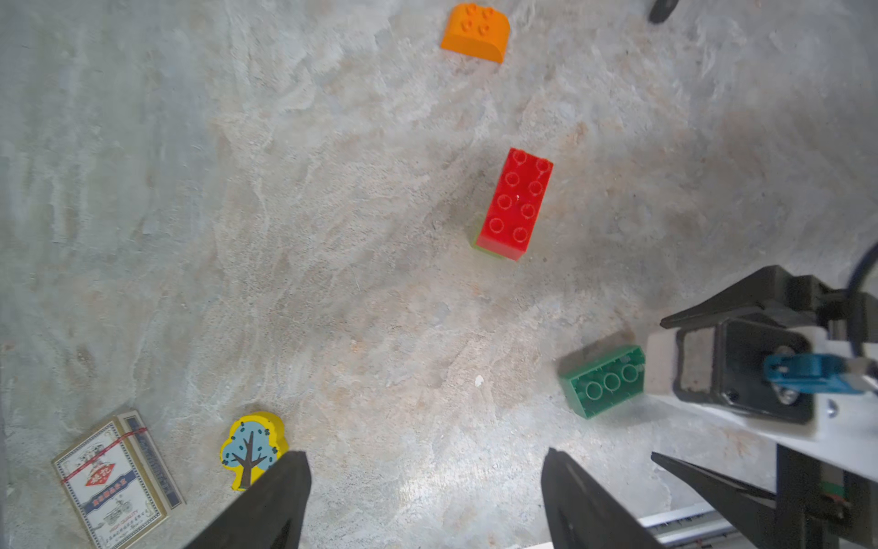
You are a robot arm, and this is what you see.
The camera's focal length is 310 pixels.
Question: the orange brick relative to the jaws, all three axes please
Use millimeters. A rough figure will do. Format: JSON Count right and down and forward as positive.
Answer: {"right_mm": 45, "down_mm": -155, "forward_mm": 279}

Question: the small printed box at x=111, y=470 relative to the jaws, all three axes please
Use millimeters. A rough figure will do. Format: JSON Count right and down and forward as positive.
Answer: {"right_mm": -244, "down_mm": 135, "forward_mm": 89}

